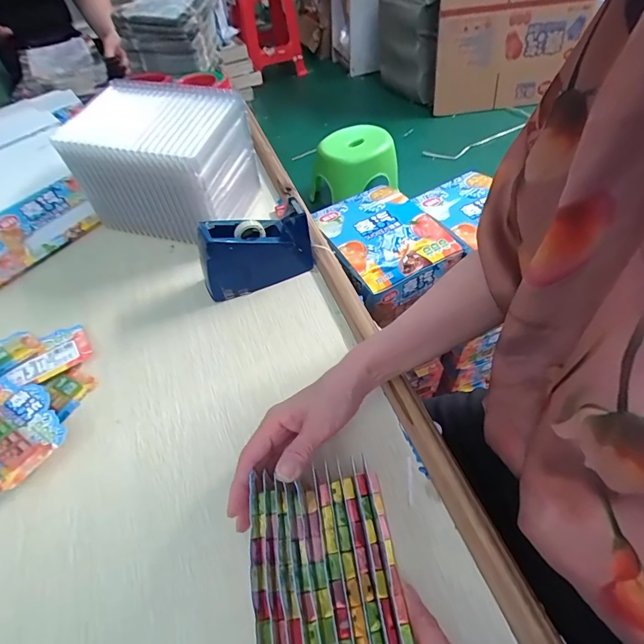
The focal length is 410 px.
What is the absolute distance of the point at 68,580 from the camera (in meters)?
0.332

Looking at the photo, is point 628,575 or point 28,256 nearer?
point 628,575

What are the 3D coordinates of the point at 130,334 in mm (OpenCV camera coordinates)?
(-232, 15, 493)

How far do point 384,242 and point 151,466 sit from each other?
408 mm

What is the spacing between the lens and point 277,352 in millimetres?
459

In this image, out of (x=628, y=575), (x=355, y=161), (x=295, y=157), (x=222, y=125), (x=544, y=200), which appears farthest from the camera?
(x=295, y=157)

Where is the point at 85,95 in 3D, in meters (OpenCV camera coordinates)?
(-0.435, -0.417, 0.750)

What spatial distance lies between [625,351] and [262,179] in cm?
56.7

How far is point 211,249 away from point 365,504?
305mm

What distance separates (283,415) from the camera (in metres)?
0.345

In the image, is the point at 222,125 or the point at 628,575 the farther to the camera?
the point at 222,125

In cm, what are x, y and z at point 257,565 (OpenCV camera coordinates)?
(-4.7, 18.0, 30.0)

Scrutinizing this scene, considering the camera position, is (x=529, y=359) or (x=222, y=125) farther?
(x=222, y=125)

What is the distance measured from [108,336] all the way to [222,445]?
0.209m

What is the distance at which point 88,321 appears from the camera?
0.496 metres

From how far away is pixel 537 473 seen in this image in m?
0.251

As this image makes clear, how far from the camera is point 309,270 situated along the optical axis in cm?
53.6

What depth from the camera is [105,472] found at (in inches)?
15.26

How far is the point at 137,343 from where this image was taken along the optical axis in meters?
0.484

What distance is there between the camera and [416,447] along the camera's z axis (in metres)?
0.379

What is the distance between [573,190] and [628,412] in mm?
105

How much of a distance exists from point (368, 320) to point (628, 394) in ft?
0.979

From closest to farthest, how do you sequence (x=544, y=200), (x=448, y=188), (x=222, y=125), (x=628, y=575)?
(x=628, y=575) < (x=544, y=200) < (x=222, y=125) < (x=448, y=188)
